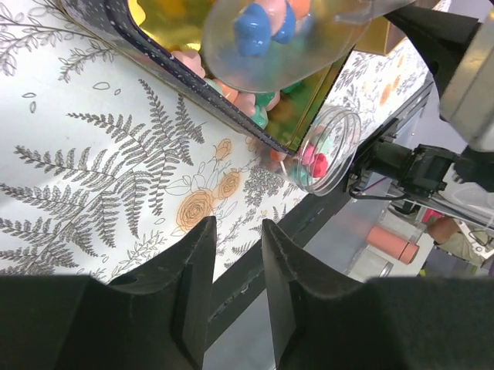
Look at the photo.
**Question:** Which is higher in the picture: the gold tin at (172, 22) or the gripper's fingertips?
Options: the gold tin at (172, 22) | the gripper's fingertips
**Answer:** the gold tin at (172, 22)

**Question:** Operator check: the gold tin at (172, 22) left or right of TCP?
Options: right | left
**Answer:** left

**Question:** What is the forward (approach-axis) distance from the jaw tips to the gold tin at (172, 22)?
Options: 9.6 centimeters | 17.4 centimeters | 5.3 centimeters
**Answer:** 9.6 centimeters

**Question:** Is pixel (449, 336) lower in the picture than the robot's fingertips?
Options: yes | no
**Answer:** yes

